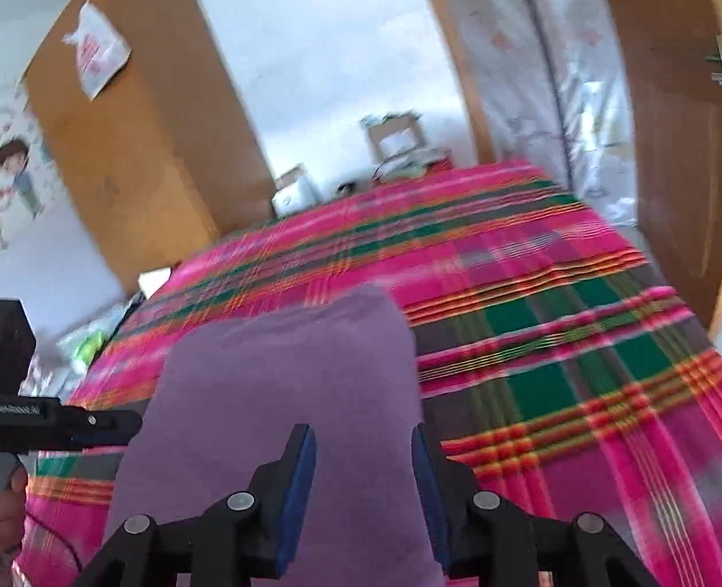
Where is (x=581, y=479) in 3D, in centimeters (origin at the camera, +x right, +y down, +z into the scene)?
(11.1, 8.9, 13.3)

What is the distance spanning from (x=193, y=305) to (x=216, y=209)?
91.3 centimetres

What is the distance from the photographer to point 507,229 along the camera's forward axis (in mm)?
370

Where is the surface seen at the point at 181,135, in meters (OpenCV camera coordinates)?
(-0.665, -0.615, 1.112)

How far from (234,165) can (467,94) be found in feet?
3.31

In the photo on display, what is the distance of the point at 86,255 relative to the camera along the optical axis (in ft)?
4.69

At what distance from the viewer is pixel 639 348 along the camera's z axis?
0.18 metres

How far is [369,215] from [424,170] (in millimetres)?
779

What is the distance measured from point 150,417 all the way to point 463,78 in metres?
1.48

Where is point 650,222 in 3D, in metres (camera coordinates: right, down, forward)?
(1.337, -0.387, 1.222)

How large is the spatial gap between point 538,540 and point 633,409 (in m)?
0.15

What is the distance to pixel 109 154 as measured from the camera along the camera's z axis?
1112 mm

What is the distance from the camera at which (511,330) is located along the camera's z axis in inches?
9.42

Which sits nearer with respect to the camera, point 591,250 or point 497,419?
point 497,419

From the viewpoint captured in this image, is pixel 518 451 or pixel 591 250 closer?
pixel 518 451

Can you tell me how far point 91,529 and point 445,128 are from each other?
1.57 metres

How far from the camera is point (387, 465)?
0.506 feet

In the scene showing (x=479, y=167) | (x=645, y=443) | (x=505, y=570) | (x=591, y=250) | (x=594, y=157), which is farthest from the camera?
(x=594, y=157)

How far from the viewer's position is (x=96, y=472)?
25.2 centimetres

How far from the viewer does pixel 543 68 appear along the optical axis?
1256mm

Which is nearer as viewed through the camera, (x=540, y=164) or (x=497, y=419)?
(x=497, y=419)

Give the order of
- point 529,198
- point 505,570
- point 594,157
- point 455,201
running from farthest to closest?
point 594,157, point 455,201, point 529,198, point 505,570

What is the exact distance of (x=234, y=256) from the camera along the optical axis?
2.045 ft
